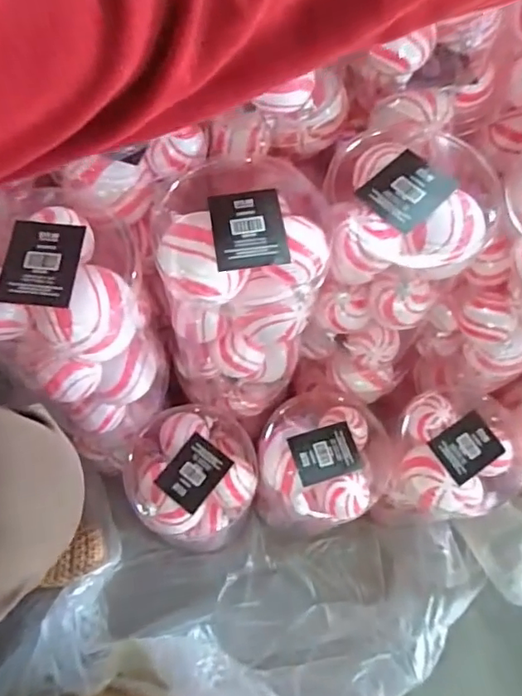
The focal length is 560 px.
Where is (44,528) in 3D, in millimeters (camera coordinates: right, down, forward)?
(-127, 106, 321)

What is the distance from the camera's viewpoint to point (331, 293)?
19.40 inches

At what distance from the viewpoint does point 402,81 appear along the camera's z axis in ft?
1.419

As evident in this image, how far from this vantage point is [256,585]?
672mm

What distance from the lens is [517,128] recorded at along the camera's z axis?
50.8 centimetres

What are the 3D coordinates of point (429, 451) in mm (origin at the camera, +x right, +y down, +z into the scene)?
(169, 103, 565)

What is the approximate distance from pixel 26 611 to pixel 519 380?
2.100 ft

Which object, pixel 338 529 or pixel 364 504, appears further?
pixel 338 529

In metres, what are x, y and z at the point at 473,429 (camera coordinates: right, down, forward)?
(0.208, 0.080, 0.554)

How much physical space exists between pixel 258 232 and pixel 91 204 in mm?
128

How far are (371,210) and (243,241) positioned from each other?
96 mm

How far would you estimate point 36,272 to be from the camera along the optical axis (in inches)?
14.23

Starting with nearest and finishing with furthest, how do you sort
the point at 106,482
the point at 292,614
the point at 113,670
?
the point at 113,670 < the point at 292,614 < the point at 106,482

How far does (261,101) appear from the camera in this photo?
1.303 ft

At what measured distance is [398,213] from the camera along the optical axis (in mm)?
397

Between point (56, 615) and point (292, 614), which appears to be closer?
point (56, 615)

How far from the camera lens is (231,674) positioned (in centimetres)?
57.7

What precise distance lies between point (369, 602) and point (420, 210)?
49.6cm

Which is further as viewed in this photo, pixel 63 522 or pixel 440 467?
pixel 440 467

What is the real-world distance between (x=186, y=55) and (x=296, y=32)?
0.147 feet

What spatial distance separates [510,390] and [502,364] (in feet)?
0.438

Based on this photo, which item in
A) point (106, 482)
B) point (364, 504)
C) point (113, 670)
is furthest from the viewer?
point (106, 482)

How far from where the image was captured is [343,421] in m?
0.557
